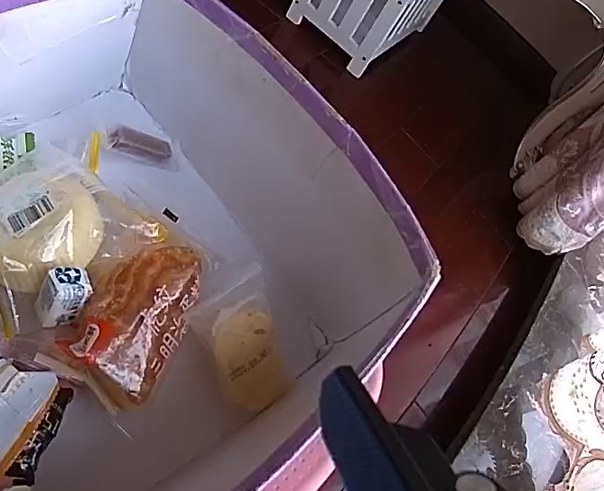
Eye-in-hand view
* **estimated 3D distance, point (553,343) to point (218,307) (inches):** 34.0
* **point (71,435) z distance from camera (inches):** 10.3
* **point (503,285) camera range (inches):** 43.9
